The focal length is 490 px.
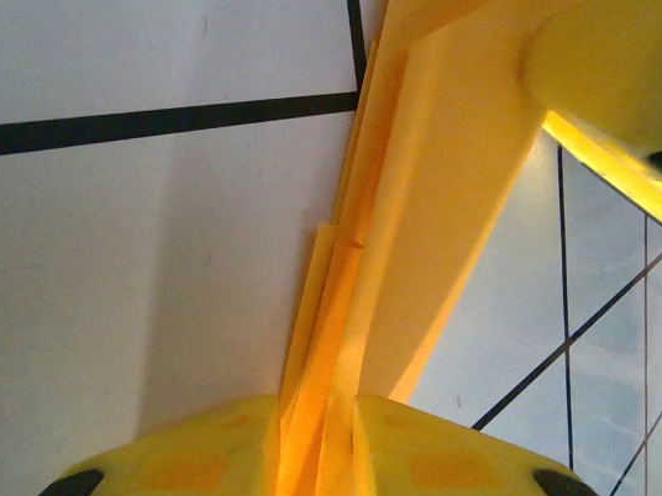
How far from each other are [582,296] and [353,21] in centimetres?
15.5

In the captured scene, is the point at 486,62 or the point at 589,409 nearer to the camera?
the point at 486,62

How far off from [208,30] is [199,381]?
0.199 ft

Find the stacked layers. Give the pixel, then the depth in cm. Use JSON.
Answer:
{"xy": [434, 188], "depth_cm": 10.9}

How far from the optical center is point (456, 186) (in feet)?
0.371

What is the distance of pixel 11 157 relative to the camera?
6.3cm

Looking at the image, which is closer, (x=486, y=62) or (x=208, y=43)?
(x=208, y=43)

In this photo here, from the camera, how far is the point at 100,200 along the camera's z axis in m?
0.071

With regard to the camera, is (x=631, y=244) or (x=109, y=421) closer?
(x=109, y=421)

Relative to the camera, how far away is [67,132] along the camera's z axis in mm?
67

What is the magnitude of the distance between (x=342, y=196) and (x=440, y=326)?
0.155 feet

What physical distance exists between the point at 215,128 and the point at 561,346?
16.5 cm

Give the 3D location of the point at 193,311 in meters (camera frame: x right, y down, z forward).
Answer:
(-0.024, 0.011, 0.083)

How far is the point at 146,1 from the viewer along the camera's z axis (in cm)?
7.3

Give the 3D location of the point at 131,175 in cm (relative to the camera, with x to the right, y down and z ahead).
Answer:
(-3.1, -1.1, 7.4)

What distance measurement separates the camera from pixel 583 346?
209 mm

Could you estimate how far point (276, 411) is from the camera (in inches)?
3.27

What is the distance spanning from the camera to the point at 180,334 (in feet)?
0.269
